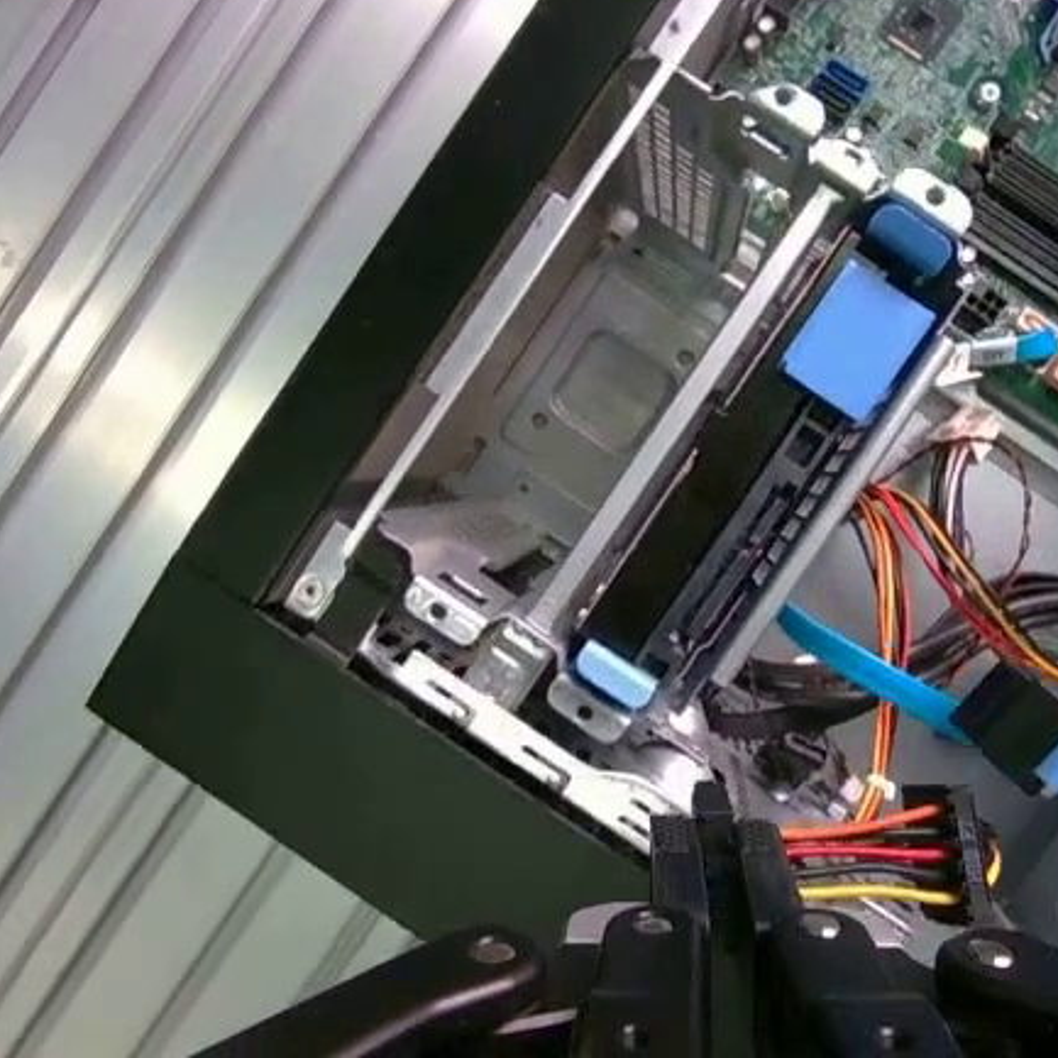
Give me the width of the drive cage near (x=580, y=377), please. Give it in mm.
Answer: 88 millimeters.
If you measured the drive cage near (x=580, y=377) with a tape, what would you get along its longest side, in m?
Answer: 0.137 meters.
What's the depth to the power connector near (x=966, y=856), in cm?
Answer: 16.8 centimeters.
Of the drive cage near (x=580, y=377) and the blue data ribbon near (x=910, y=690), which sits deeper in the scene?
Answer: The drive cage.
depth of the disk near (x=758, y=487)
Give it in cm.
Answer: 19.7 centimeters.
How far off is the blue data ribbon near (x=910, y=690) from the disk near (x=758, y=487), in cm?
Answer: 7.1 centimeters.
